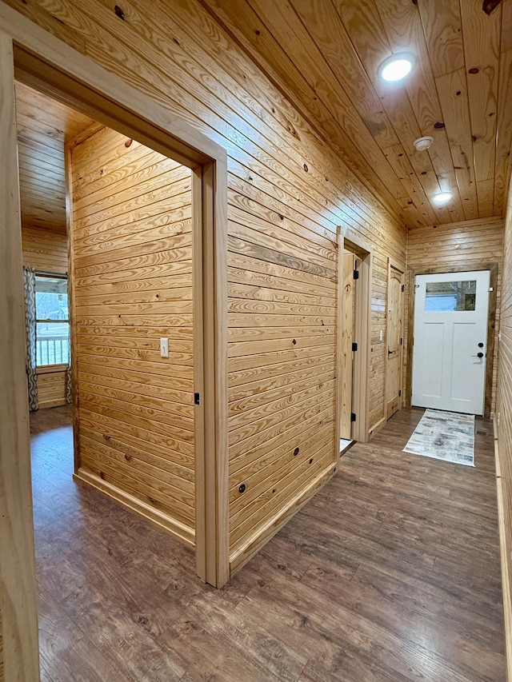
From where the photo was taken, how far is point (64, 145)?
104 inches

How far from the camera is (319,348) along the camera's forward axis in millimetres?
2516

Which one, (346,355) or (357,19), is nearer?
(357,19)

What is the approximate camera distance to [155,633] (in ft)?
4.45

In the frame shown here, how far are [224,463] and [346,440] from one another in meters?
2.46

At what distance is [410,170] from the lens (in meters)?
3.09

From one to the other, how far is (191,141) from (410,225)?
4.49 m

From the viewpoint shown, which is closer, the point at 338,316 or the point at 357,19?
the point at 357,19

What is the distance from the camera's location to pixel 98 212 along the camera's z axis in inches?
93.0

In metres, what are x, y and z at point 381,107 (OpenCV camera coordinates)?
(0.87, -1.62, 2.15)

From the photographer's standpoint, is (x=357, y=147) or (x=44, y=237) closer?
(x=357, y=147)

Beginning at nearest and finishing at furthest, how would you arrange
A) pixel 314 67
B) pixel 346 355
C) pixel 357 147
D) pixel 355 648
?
1. pixel 355 648
2. pixel 314 67
3. pixel 357 147
4. pixel 346 355

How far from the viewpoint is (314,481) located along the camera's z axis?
2.48 metres

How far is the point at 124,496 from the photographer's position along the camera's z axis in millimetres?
2277

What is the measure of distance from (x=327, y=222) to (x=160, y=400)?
6.22 feet

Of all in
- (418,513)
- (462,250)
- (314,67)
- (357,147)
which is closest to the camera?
(314,67)

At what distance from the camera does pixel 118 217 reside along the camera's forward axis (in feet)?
7.23

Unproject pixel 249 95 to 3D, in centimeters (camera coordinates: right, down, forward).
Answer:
(-4, -133, 167)

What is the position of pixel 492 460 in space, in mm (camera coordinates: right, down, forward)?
(2388, 1204, 3121)

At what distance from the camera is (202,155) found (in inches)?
55.6

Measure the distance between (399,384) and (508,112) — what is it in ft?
12.0

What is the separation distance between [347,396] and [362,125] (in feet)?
8.71

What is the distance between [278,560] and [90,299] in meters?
2.26
